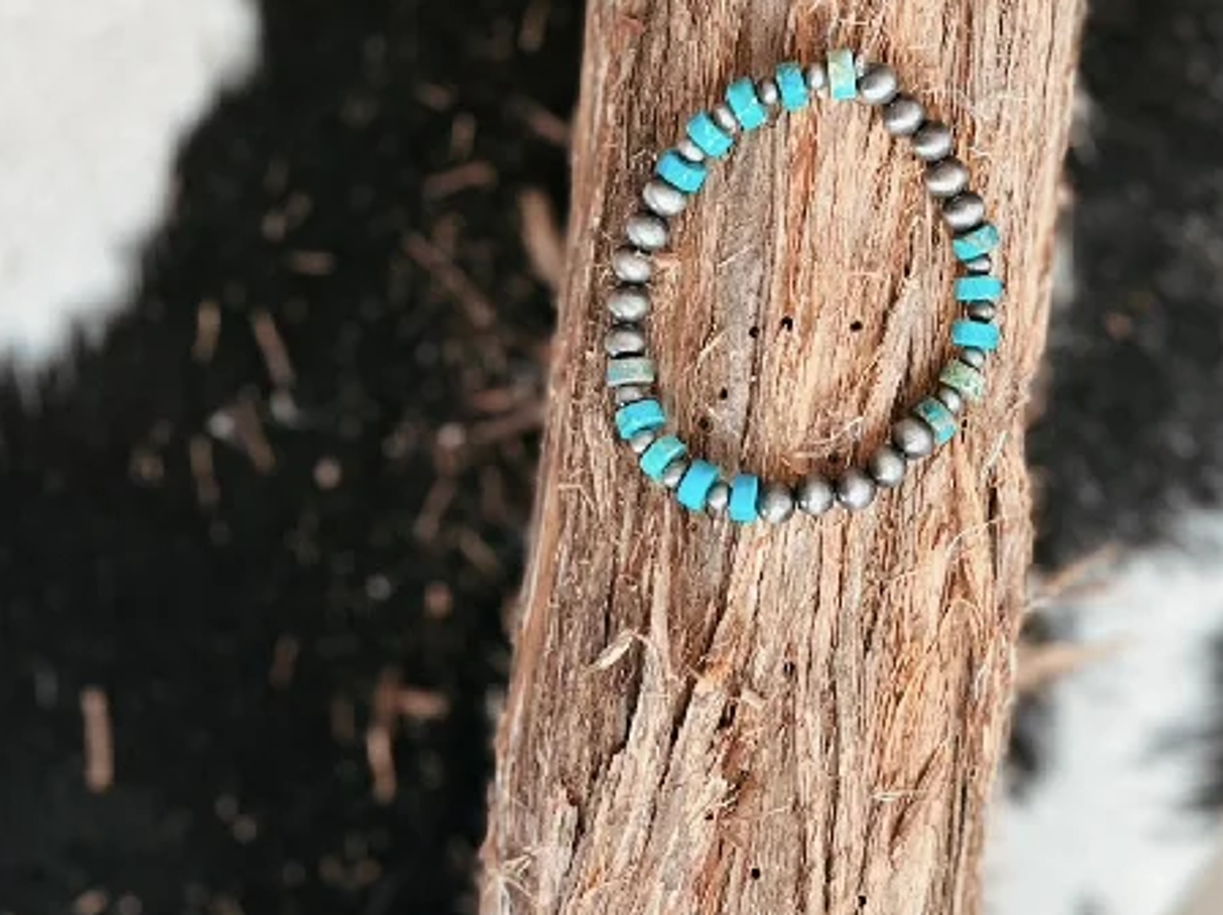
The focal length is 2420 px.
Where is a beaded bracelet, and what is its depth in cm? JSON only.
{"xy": [655, 238], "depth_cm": 35.7}
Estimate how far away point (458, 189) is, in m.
0.47
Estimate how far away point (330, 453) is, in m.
0.47
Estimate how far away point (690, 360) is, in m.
0.36
